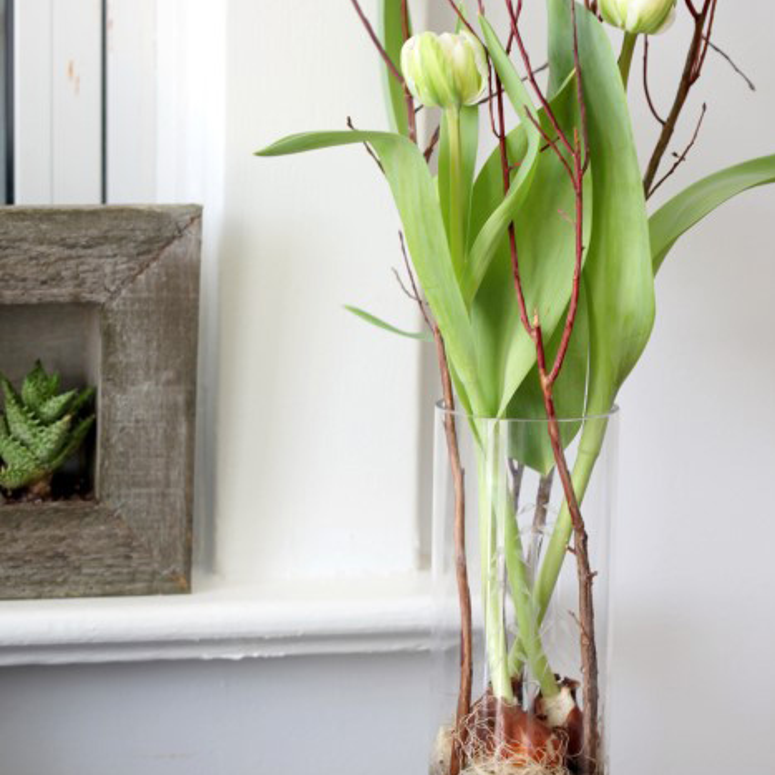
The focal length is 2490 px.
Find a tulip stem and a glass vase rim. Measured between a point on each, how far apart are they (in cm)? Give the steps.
Tulip stem: pixel (455, 188), depth ~ 128.2 cm
Glass vase rim: pixel (518, 419), depth ~ 127.4 cm
Offset in the image plane ~ 12.3 cm
Depth offset = 128.2 - 127.4 = 0.8 cm
Distance = sqrt(offset in the image plane**2 + depth offset**2) = sqrt(12.3**2 + 0.8**2) = 12.3 cm
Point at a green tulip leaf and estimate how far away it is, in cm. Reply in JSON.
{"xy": [613, 224], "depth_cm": 127.5}
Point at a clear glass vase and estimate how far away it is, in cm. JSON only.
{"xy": [521, 681], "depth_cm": 128.4}
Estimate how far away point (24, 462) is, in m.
1.421
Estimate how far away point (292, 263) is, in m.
1.445
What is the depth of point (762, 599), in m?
1.561
